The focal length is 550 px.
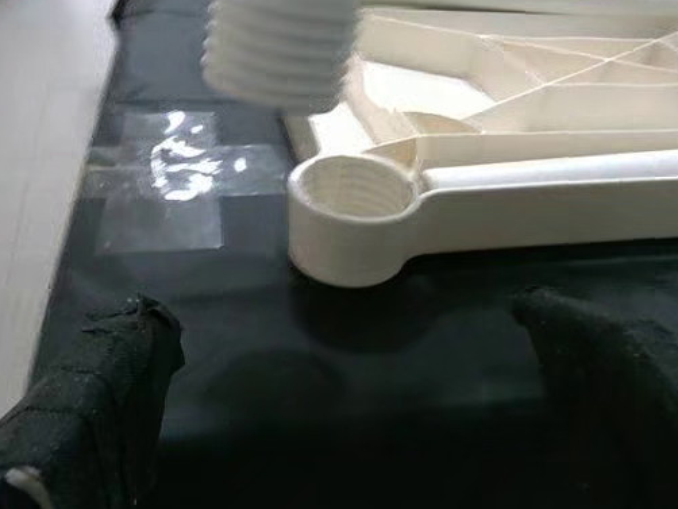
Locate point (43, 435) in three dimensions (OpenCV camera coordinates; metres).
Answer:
(-0.033, 0.020, 0.059)

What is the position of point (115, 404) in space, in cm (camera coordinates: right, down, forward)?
(-2.9, 2.0, 6.9)

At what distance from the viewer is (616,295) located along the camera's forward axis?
0.26 meters

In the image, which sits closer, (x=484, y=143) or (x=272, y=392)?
(x=272, y=392)

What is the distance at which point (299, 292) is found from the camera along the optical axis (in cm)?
24.3

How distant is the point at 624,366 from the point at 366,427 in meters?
0.14

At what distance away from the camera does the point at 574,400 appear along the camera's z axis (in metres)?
0.09

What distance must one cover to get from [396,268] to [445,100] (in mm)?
184

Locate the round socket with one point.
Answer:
(350,195)

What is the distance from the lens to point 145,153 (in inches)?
12.85

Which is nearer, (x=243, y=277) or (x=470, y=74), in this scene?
(x=243, y=277)

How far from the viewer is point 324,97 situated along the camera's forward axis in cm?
19.9

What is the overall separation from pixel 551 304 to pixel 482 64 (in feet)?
1.21

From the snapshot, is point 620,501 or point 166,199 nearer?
point 620,501

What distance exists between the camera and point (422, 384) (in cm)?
21.0

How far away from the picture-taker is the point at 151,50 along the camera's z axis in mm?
455

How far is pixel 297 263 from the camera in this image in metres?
0.25

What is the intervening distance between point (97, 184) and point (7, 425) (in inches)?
10.32

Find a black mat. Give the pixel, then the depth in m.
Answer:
[281,388], 0.203 m
